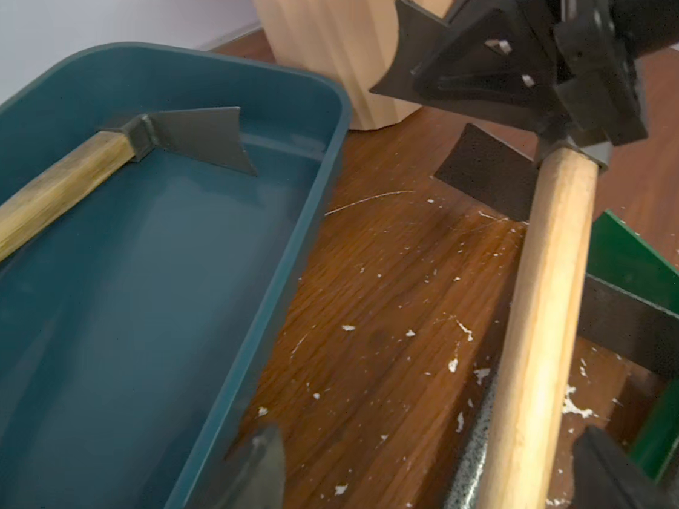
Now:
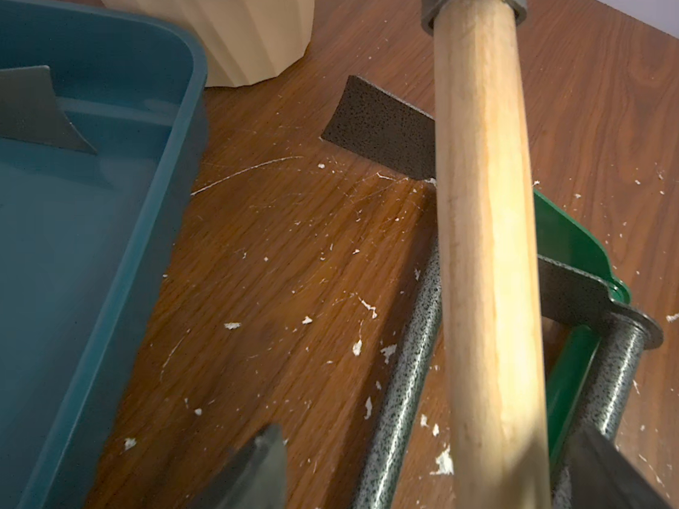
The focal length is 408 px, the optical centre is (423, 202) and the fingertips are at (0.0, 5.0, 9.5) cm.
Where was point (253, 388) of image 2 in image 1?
[362, 384]
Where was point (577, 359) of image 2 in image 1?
[674, 413]
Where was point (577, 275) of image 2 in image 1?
[677, 321]
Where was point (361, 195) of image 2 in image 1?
[464, 229]
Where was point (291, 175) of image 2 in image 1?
[404, 206]
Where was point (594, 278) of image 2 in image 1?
out of view
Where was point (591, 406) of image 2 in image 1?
out of view
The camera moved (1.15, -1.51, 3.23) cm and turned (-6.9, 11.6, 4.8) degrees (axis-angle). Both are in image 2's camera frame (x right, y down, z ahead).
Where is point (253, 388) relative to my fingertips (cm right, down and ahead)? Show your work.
Match in image 1: (362, 384)
Lens distortion: small
Without the rotation = (362, 384) rotated by (6.9, -11.6, -4.8) degrees = (293, 343)
Parallax in y = 343 − 388 = -45 px
Pixels from centre = 343 − 202 = 141 px
Depth = (focal length × move down − pixels from centre × move ahead) / parallax = (408 × (-1.51) − 141 × 3.23) / (-45) = (-616.08 − 455.43) / (-45) = -1071.51 / (-45) = 23.8 cm
Right of the camera ≈ -9.9 cm
Down from the camera ≈ 10.1 cm
From the fingertips = (right, down, depth) − fingertips = (-9.9, 10.1, 23.8) − (0.0, 5.0, 9.5) = (-9.9, 5.1, 14.3) cm
Between the fingers? no
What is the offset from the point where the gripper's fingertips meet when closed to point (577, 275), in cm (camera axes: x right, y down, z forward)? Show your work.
Match in image 1: (677, 321)
Lens distortion: small, but non-square pixels can throw off triangulation
Estimated depth ≈ 22.4 cm
Right of the camera ≈ 8.4 cm
Down from the camera ≈ 3.7 cm
From the fingertips = (right, down, depth) − fingertips = (8.4, 3.7, 22.4) − (0.0, 5.0, 9.5) = (8.4, -1.3, 12.9) cm
Between the fingers? no
